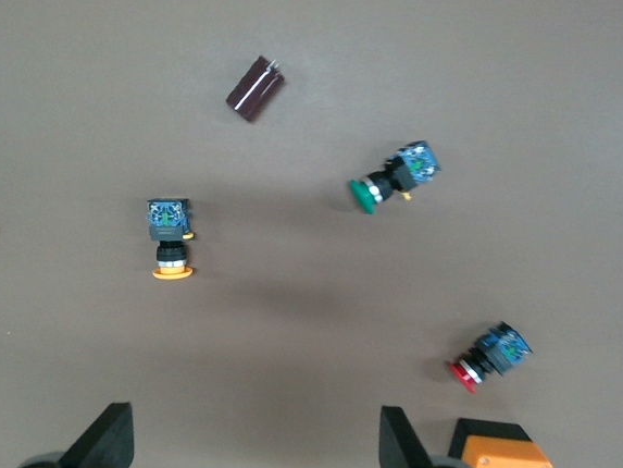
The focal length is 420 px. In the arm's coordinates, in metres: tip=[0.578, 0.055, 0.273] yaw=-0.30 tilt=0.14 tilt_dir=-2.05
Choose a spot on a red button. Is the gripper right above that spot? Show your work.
Red button: at (488, 357)
Spot straight below the gripper: (280, 250)
Error right in the image ≈ 0.217 m
Error up in the image ≈ -0.113 m
Image right, in the arm's axes = (cos(yaw), sin(yaw)) = (cos(-0.30), sin(-0.30)) = (0.955, -0.296)
Image up, in the arm's axes = (-sin(yaw), cos(yaw)) = (0.296, 0.955)
Move = error right × image right + error up × image up = 0.217 × (0.955, -0.296) + (-0.113) × (0.296, 0.955) = (0.174, -0.172) m
Target = tip + move = (0.578, 0.055) + (0.174, -0.172) = (0.752, -0.117) m
Length of the move = √(0.174² + (-0.172)²) = 0.245 m
Lined up (within 0.02 m)? 0.245 ≥ 0.02, so no
